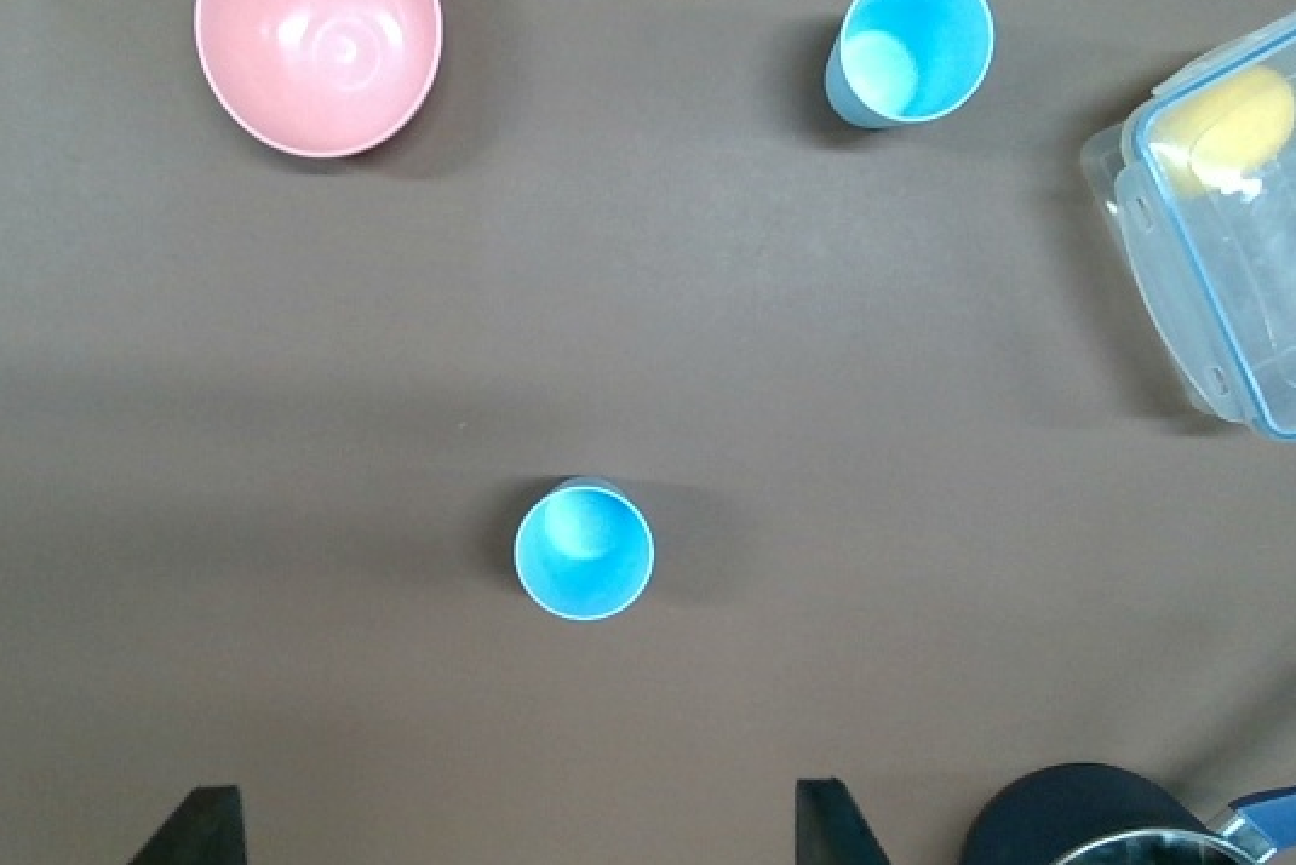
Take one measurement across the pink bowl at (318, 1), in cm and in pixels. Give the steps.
Real size: about 13.7 cm
Opposite edges: (195, 25), (442, 25)
Size in pixels = 442 - 195 = 247 px
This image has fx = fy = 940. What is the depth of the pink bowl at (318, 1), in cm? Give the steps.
Depth = focal length * real size / size in pixels = 940 * 13.7 / 247 = 52.1 cm
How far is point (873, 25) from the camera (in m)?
0.537
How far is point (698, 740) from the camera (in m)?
0.629
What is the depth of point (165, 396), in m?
0.598
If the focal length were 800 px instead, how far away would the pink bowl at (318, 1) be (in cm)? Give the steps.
Depth = focal length * real size / size in pixels = 800 * 13.7 / 247 = 44.4 cm
